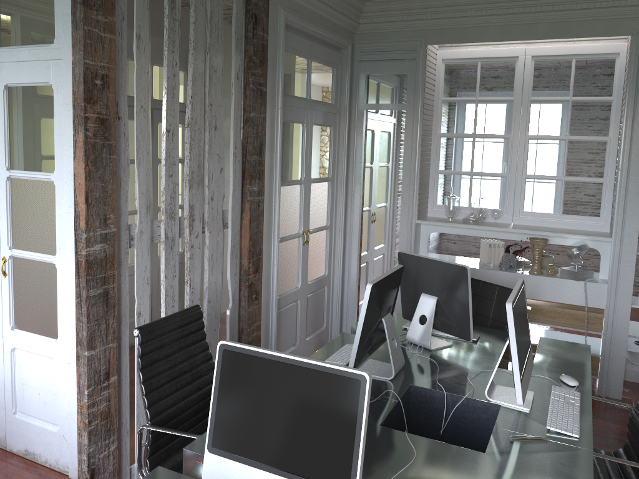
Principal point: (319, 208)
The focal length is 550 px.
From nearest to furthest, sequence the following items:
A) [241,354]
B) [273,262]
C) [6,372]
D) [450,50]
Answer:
1. [241,354]
2. [6,372]
3. [273,262]
4. [450,50]

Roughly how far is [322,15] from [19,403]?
128 inches

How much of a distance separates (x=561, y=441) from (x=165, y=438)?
1587mm

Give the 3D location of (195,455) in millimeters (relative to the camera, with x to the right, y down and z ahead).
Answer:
(-429, 856, 1913)

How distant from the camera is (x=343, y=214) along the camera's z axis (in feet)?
15.9

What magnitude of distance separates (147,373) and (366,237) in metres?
3.58

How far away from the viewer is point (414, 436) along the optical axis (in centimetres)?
207

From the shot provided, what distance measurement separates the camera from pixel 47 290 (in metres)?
2.93

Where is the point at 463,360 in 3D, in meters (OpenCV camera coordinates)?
(0.74, 0.78, 2.85)

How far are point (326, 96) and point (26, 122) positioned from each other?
2343 millimetres

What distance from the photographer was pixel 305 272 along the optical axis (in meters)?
4.41

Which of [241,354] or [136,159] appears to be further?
[136,159]

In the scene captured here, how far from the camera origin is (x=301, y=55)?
4072 millimetres

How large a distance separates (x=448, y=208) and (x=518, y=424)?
2655 mm

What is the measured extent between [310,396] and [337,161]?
11.2 feet

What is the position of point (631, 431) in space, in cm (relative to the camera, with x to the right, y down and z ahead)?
(140, 100, 248)

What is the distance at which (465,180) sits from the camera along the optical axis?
4.84 meters

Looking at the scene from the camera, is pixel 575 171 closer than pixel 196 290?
No

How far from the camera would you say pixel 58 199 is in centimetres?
281

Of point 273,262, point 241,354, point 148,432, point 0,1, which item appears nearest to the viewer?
point 241,354

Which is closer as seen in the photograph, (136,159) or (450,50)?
(136,159)

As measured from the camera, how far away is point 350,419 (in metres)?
1.46

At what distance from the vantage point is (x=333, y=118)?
4.66 metres
